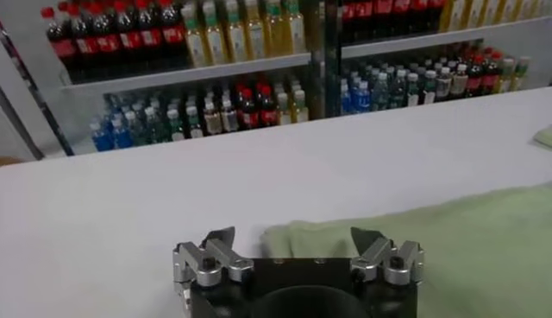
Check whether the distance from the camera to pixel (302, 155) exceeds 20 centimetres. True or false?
true

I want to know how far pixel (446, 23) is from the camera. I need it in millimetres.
Roughly 1086 millimetres from the viewpoint.

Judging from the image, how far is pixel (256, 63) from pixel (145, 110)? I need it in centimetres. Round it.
Estimated: 47 centimetres.

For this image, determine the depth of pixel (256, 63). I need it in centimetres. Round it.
About 102 centimetres.

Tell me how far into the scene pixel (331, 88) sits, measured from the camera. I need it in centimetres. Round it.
I'd say 103 centimetres.

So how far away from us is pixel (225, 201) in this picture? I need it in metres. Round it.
About 0.29 metres.

